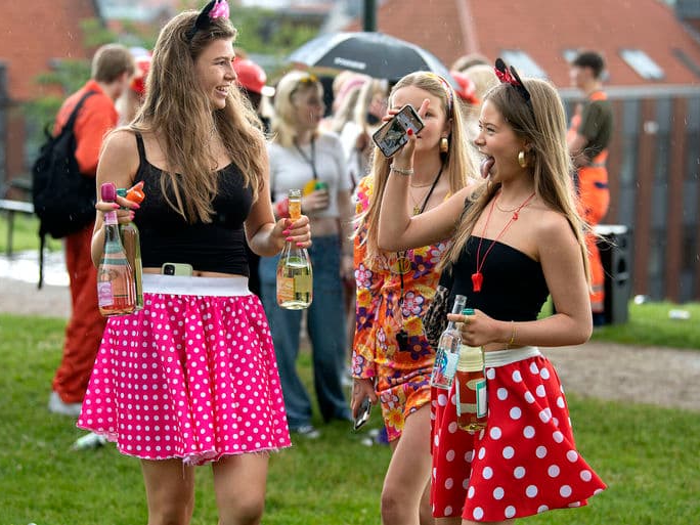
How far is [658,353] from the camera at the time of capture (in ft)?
33.2

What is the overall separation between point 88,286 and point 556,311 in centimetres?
425

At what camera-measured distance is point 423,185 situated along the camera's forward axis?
15.1 ft

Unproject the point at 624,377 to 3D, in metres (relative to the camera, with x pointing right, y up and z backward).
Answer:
(2.14, -0.89, -9.03)

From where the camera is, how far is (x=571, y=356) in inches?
387

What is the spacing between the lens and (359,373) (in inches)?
180

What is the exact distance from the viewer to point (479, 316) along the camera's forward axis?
347 cm

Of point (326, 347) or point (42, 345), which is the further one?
point (42, 345)

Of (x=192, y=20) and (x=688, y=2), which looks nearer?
(x=192, y=20)

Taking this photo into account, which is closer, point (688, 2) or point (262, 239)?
point (262, 239)

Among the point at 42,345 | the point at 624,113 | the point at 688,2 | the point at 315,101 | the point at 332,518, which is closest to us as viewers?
the point at 332,518

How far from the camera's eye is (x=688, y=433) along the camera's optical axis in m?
7.25

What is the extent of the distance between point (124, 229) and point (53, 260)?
42.1ft

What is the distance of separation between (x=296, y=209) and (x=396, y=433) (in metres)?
1.00

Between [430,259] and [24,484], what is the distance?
110 inches

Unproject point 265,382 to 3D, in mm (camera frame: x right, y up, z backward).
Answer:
(-292, -414, -4010)

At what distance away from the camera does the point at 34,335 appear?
10.1 metres

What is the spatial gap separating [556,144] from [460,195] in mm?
501

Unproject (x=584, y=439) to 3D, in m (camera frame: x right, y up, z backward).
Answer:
(1.42, -1.07, -7.05)

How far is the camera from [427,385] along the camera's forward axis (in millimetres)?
4366

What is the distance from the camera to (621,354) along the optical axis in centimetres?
1003

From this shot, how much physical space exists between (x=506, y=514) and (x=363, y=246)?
1460 millimetres

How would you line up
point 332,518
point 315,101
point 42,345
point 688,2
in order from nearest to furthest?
point 332,518
point 315,101
point 42,345
point 688,2
